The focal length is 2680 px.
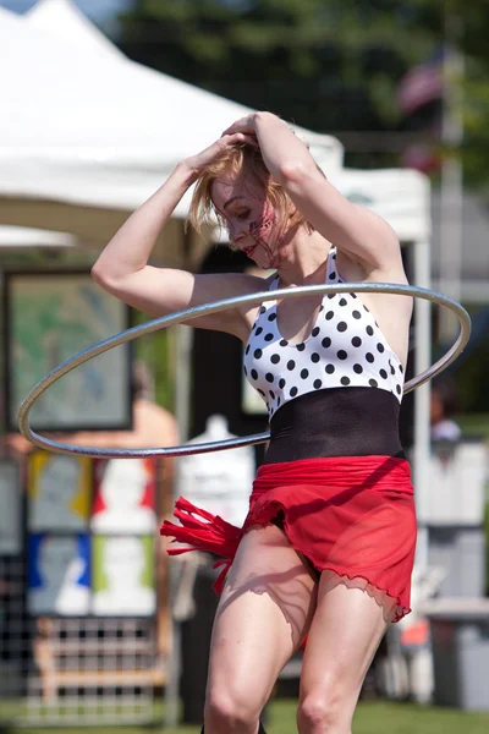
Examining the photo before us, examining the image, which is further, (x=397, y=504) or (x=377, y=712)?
(x=377, y=712)

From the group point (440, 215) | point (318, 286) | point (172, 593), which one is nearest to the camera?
point (318, 286)

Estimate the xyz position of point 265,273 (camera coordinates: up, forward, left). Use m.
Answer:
(0.51, 14.63, -0.12)

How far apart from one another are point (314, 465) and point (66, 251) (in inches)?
398

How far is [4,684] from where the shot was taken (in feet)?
48.1

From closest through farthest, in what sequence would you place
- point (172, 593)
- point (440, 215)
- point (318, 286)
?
1. point (318, 286)
2. point (172, 593)
3. point (440, 215)

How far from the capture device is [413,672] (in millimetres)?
15344

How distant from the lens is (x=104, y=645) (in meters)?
14.1

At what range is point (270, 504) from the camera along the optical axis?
655 centimetres

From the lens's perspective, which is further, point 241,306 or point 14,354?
point 14,354

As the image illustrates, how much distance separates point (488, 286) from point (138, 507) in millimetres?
65094

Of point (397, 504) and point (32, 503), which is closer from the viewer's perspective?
point (397, 504)

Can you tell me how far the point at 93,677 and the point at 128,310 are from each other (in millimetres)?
1963

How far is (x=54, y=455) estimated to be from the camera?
1405 centimetres

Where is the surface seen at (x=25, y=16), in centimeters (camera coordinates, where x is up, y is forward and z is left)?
(209, 1599, 131)

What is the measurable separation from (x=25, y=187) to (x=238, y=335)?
2121 mm

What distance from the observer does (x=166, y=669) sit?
1458 centimetres

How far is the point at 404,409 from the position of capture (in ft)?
50.8

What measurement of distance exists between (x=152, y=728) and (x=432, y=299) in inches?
283

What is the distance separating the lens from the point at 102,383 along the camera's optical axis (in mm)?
14406

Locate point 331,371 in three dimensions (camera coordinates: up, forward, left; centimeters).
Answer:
(-1, 656, -21)

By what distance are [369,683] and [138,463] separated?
8.52ft

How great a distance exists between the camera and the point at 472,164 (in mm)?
33625
